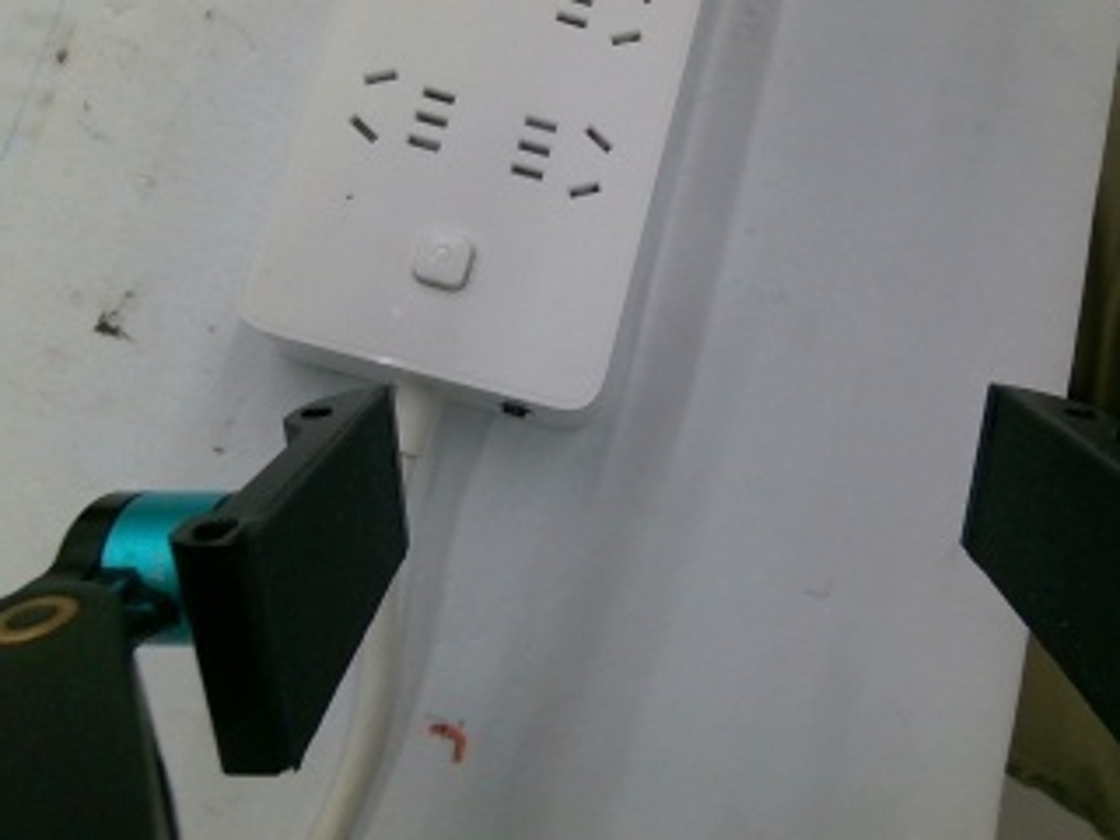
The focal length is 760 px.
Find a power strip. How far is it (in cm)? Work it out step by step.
Pixel: (456, 236)
Edge pixels: (301, 129), (647, 218)
Size in the image = √((647 - 301)² + (218 - 129)²) = 357 px
True size ≈ 8.3 cm
Depth = focal length × true size / size in the image = 760 × 8.3 / 357 = 17.7 cm
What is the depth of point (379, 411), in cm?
9.8
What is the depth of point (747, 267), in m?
0.213
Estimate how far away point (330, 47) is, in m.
0.179
